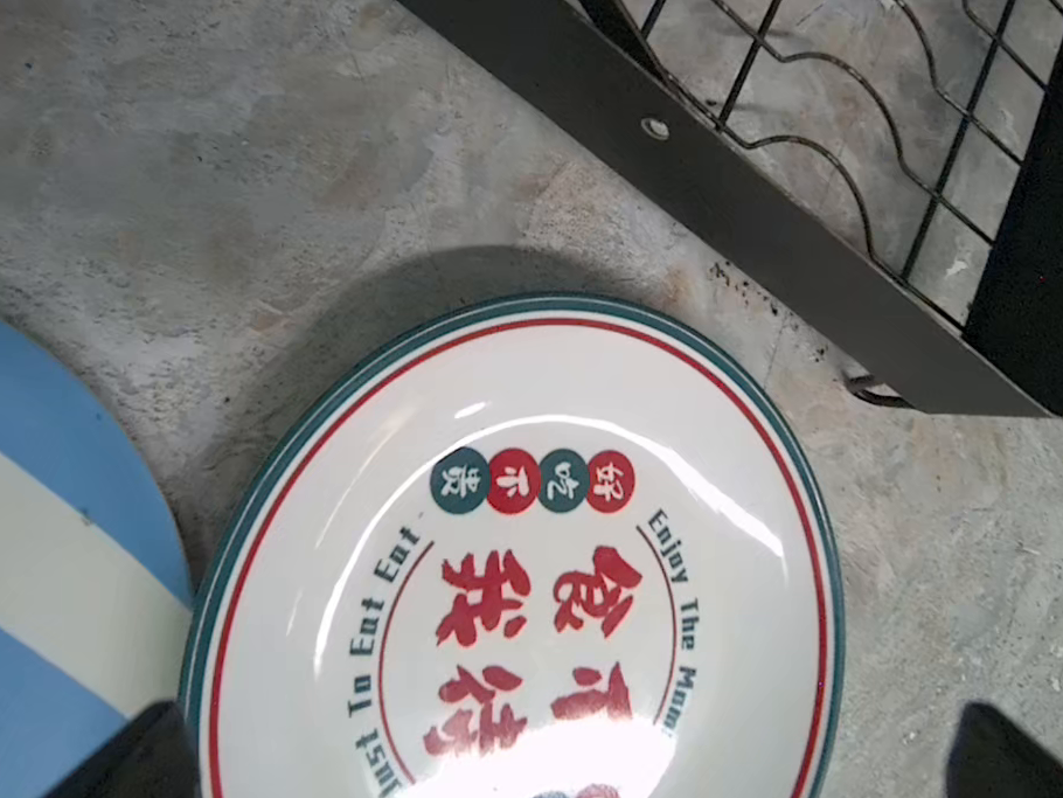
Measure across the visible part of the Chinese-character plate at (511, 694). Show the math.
Real size ≈ 19.5 cm
Edge pixels: (194, 632), (840, 632)
Size in pixels = 840 - 194 = 646 px
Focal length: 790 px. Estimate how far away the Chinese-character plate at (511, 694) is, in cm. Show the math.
Depth = focal length × real size / size in pixels = 790 × 19.5 / 646 = 23.8 cm
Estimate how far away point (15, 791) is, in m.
0.187
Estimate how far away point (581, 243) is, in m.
0.261
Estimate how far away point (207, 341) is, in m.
0.216
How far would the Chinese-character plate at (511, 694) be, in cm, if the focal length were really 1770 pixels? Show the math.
Depth = focal length × real size / size in pixels = 1770 × 19.5 / 646 = 53.4 cm
